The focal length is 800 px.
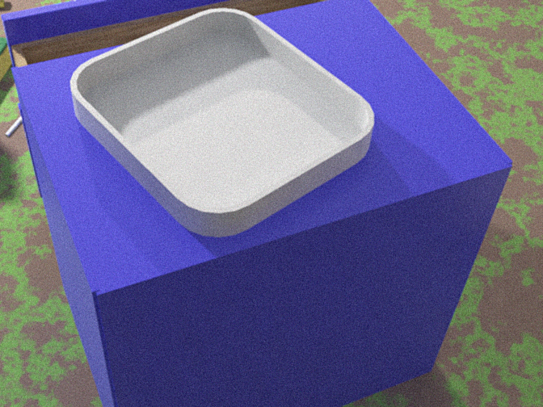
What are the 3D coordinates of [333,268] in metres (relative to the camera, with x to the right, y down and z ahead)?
(0.050, 0.053, 0.651)

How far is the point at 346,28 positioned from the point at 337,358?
1.047ft

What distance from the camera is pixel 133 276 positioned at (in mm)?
558

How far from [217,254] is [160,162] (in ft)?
0.332

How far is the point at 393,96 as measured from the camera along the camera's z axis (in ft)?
2.312

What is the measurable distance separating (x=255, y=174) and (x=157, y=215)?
0.281ft

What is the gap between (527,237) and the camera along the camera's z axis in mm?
1039

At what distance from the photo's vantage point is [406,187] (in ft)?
2.068

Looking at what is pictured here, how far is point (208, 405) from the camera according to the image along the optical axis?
0.731 meters

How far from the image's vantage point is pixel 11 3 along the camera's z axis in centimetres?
132.4

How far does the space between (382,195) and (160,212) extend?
17.3cm

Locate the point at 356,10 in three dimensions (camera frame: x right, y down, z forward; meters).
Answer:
(0.085, -0.192, 0.791)

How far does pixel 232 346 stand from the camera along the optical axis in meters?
0.672

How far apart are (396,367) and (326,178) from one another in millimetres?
306

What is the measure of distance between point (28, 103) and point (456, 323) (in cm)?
55.1

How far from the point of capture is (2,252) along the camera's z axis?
0.977 m

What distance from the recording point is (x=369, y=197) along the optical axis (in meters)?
0.621

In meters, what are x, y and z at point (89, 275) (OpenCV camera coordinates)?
(-0.127, 0.051, 0.556)
